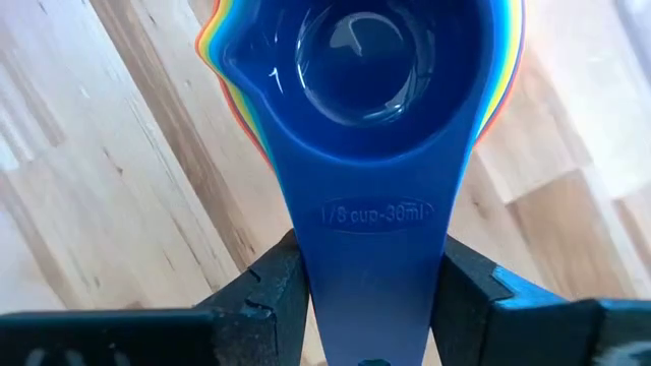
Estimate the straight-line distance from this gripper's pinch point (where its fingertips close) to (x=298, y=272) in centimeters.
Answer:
3.8

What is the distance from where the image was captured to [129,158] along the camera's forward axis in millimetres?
170

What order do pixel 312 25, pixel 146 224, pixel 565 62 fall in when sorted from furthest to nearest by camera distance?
pixel 146 224
pixel 565 62
pixel 312 25

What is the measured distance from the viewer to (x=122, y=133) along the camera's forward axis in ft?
0.56

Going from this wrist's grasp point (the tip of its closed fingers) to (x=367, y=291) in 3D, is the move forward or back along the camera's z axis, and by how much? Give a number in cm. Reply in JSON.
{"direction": "back", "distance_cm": 2.4}

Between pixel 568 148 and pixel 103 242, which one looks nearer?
pixel 568 148

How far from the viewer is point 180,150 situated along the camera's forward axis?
0.17 metres

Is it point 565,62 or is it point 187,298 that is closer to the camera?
point 565,62

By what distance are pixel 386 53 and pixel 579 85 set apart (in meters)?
0.13

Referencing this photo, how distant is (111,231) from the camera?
0.570 feet

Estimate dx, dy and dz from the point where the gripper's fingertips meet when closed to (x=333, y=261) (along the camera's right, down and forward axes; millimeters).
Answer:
(-10, 1, -27)

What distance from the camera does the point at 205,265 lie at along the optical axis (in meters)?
0.17

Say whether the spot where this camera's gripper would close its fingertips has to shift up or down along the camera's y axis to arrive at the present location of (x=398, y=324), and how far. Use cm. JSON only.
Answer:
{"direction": "down", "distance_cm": 2.0}

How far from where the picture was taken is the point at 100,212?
173mm

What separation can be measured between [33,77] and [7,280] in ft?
0.37

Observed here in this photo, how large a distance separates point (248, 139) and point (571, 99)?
0.508 ft

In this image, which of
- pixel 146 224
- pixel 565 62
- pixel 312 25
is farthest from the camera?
pixel 146 224

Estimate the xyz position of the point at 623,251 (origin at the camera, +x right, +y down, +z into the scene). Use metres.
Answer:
(0.139, 0.032, 0.155)

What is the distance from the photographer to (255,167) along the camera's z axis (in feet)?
0.54

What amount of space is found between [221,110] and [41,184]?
0.11 meters

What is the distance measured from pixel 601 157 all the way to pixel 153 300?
0.775 ft

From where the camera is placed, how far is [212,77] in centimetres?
16.3

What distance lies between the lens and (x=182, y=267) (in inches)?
6.79

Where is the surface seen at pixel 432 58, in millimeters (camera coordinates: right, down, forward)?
(23, -29, 75)

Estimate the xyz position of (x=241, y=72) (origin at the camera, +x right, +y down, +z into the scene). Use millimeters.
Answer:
(-20, -24, 72)

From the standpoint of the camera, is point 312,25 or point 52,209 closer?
point 312,25

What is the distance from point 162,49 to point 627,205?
0.24m
